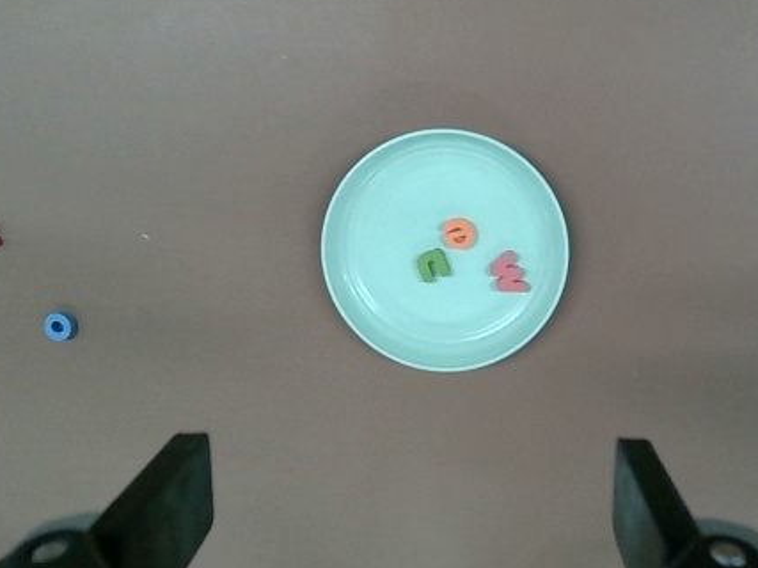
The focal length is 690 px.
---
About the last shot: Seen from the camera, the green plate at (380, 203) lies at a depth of 56.5 centimetres.
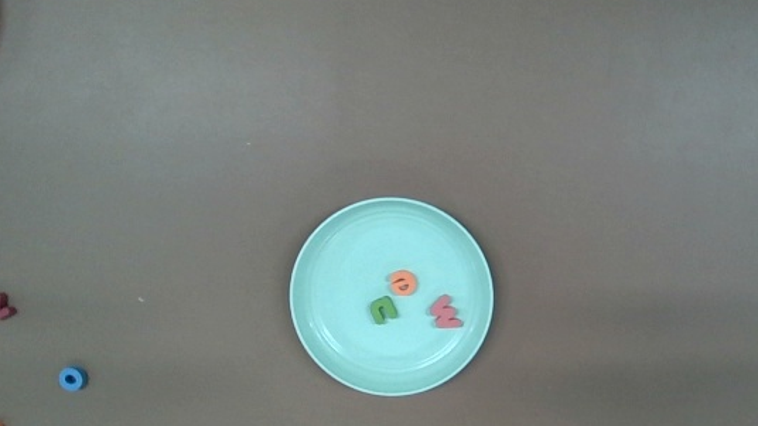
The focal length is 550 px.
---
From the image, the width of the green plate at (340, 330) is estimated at 20.1 centimetres.
